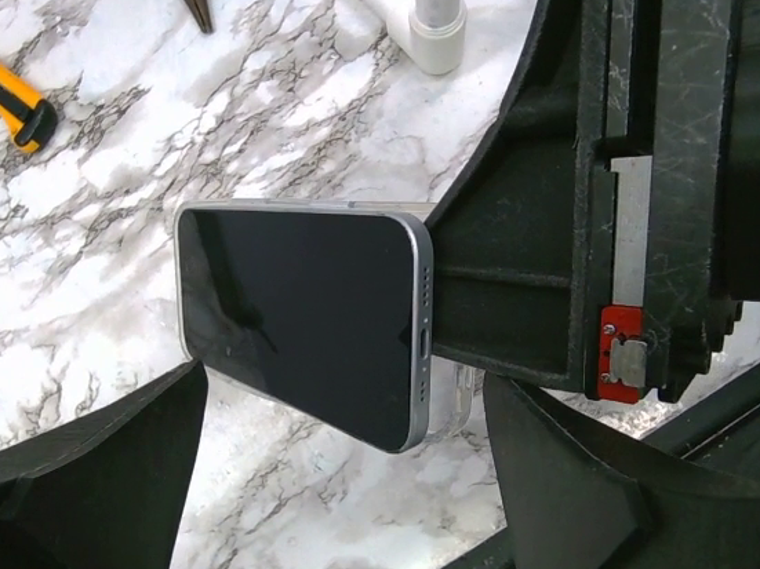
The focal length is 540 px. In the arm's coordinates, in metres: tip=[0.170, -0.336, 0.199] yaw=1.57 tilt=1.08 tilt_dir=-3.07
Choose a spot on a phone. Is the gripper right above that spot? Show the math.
Phone: at (304, 301)
Where the gripper would land: (352, 380)
Error right in the picture ≈ -0.018 m
Error up in the picture ≈ 0.026 m
Picture right, in the arm's axes = (cos(yaw), sin(yaw)) = (cos(1.57), sin(1.57)) = (0.001, 1.000)
Picture up, in the arm's axes = (-sin(yaw), cos(yaw)) = (-1.000, 0.001)
Move = error right × picture right + error up × picture up = -0.018 × (0.001, 1.000) + 0.026 × (-1.000, 0.001) = (-0.026, -0.018) m
Target = tip + move = (0.170, -0.336) + (-0.026, -0.018) = (0.144, -0.354) m
Distance to move = √((-0.026)² + (-0.018)²) = 0.032 m
Lined up (within 0.02 m)? 0.032 ≥ 0.02, so no
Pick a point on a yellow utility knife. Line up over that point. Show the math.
Yellow utility knife: at (28, 115)
Where the gripper would land: (352, 380)
Error right in the picture ≈ -0.255 m
Error up in the picture ≈ 0.196 m
Picture right, in the arm's axes = (cos(yaw), sin(yaw)) = (cos(1.57), sin(1.57)) = (0.001, 1.000)
Picture up, in the arm's axes = (-sin(yaw), cos(yaw)) = (-1.000, 0.001)
Move = error right × picture right + error up × picture up = -0.255 × (0.001, 1.000) + 0.196 × (-1.000, 0.001) = (-0.196, -0.255) m
Target = tip + move = (0.170, -0.336) + (-0.196, -0.255) = (-0.026, -0.591) m
Distance to move = √((-0.196)² + (-0.255)²) = 0.322 m
Already lined up (within 0.02 m)? 0.322 ≥ 0.02, so no
